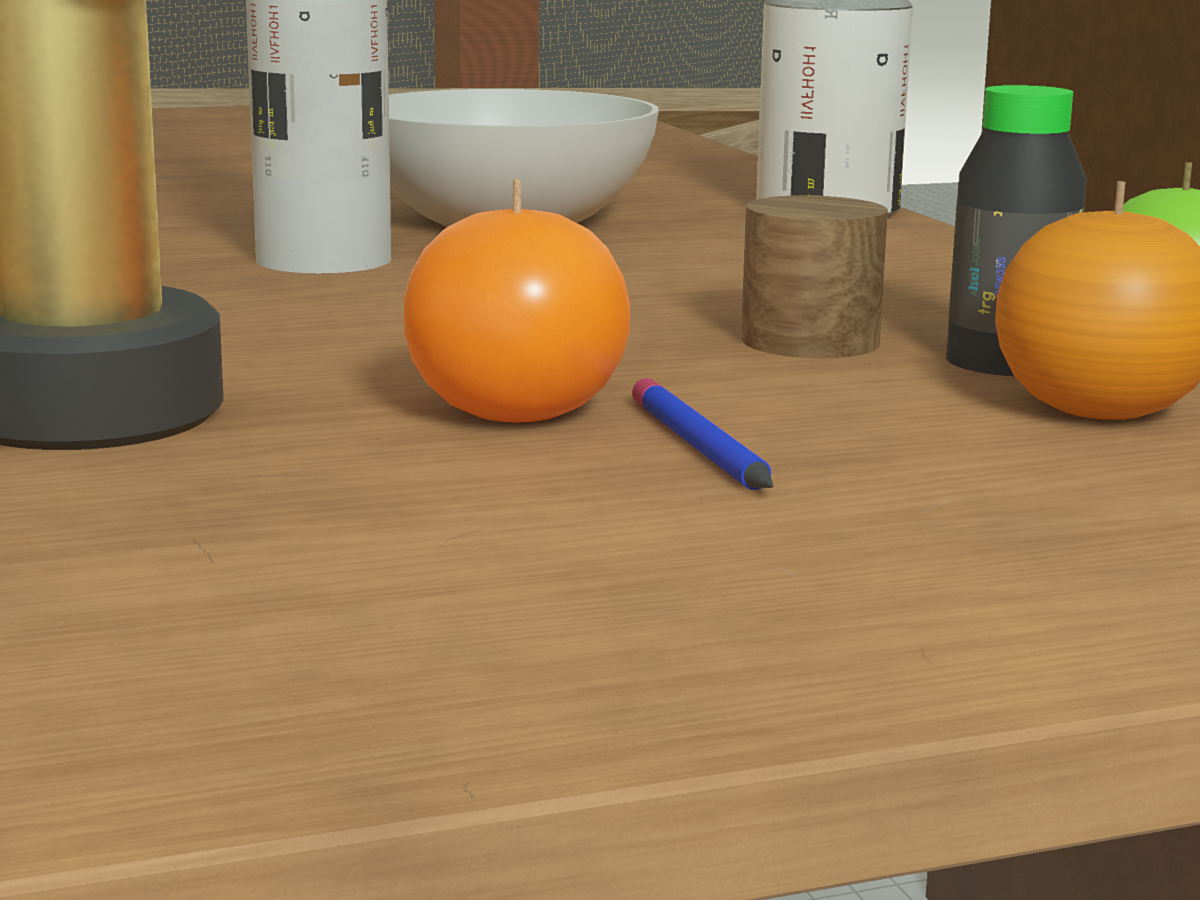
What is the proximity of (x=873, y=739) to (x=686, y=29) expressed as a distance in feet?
16.472

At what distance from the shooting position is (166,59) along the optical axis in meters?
3.830

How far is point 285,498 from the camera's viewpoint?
0.539 m

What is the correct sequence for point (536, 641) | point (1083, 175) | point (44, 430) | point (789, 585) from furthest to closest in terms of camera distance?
point (1083, 175) > point (44, 430) > point (789, 585) > point (536, 641)

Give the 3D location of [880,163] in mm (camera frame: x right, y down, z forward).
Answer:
(140, -143, 955)

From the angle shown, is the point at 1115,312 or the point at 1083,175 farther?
the point at 1083,175

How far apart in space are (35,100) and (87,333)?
7.0cm

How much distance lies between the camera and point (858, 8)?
0.927 meters

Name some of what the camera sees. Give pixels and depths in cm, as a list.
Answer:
- bottle [1007, 209]: 66.4 cm
- pen [703, 435]: 57.8 cm

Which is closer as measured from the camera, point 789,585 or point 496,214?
point 789,585

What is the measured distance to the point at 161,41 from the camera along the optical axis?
3.812 meters

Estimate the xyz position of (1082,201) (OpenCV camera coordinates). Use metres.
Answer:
(0.169, -0.087, 0.673)

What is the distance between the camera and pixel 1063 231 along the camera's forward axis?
0.611 m

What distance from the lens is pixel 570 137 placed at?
87.5 cm

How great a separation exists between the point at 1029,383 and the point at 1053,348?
0.021 m

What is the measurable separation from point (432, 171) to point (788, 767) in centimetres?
54.8

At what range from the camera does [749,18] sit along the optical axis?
216.84 inches

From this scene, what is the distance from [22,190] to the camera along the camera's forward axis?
572 mm
